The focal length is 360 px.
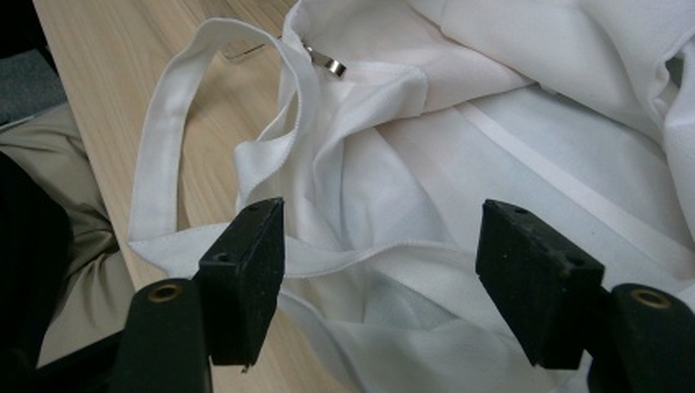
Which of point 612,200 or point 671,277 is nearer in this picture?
point 671,277

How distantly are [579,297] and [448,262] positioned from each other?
0.07 m

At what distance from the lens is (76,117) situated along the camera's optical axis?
257 millimetres

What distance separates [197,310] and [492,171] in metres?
0.19

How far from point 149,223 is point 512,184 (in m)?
0.20

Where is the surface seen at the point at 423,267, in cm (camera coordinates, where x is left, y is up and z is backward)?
(-3.0, -2.8, -13.9)

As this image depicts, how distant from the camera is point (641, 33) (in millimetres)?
175

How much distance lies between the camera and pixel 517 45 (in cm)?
21.7

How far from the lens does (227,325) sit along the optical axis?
70 millimetres

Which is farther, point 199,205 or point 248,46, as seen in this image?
point 248,46

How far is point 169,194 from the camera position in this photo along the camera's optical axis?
0.690 feet

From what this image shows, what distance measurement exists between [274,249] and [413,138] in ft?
0.50

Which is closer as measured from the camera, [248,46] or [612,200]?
[612,200]

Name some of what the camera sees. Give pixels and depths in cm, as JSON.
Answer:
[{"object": "table", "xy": [99, 74], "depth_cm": 27.7}, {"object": "crumpled bag", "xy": [492, 140], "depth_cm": 21.8}, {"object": "strap", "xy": [164, 140], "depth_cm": 22.9}]

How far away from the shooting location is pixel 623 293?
0.06 meters

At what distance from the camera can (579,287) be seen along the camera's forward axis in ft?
0.21

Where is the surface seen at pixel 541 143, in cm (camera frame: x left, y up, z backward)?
(-11.8, 3.3, -21.3)

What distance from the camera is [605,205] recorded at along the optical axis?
7.51 inches
